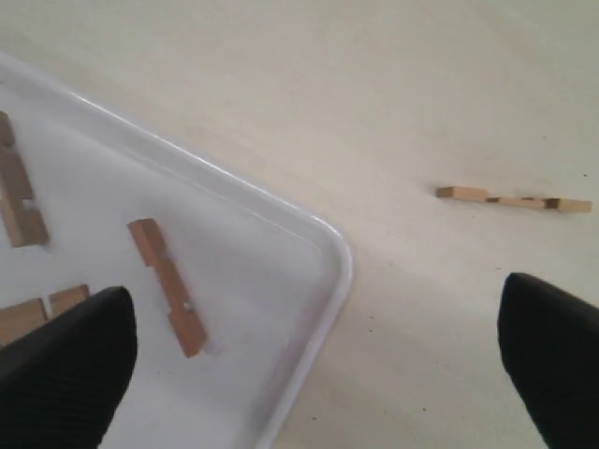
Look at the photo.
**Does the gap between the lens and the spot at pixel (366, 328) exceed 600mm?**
No.

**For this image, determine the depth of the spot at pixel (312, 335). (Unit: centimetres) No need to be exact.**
26cm.

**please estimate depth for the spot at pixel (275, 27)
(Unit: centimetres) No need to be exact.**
27cm.

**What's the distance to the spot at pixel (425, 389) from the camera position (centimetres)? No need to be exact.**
27cm.

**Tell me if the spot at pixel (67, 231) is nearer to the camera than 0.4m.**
Yes.

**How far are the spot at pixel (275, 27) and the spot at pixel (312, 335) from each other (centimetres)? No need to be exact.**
18cm.

